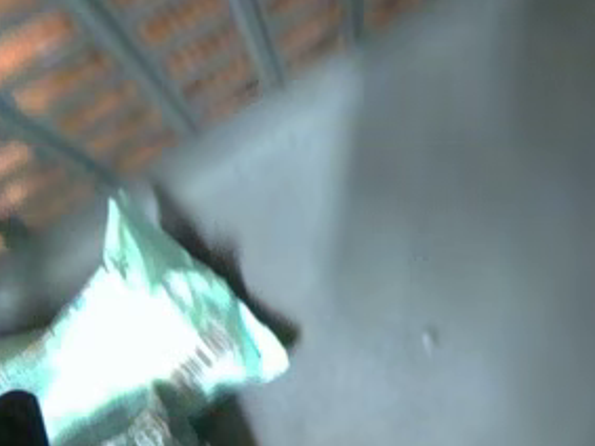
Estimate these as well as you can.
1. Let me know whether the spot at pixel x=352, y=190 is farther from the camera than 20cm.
yes
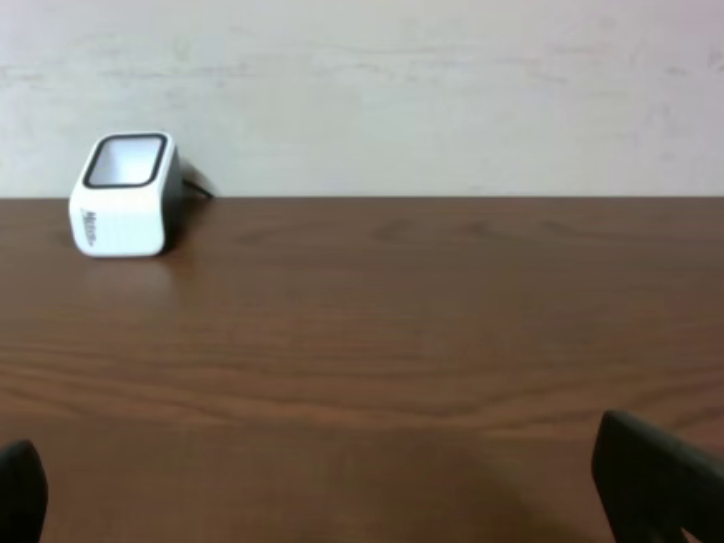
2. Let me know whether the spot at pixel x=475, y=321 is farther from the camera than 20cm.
yes
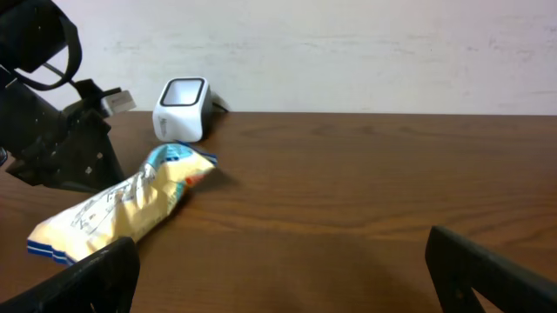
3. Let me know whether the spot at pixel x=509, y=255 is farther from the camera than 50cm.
no
